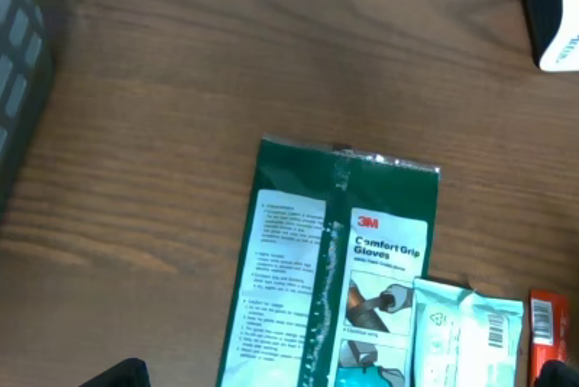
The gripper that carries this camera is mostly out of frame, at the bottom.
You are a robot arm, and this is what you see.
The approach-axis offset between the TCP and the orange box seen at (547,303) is 22.2 cm.
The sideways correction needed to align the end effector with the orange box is 16.0 cm to the right.
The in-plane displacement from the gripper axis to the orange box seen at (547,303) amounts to 16.0 cm to the right and 14.2 cm down.
